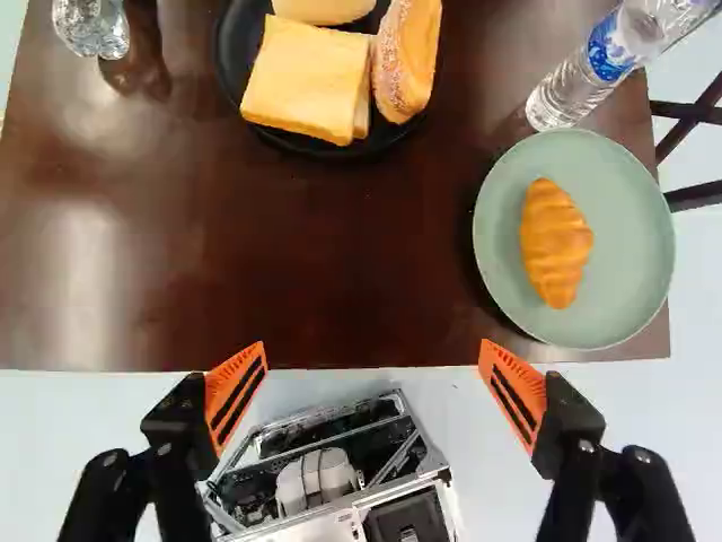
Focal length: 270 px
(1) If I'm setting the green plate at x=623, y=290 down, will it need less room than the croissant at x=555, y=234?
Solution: no
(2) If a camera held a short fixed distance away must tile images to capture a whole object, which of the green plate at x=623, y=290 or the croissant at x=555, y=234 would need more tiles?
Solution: the green plate
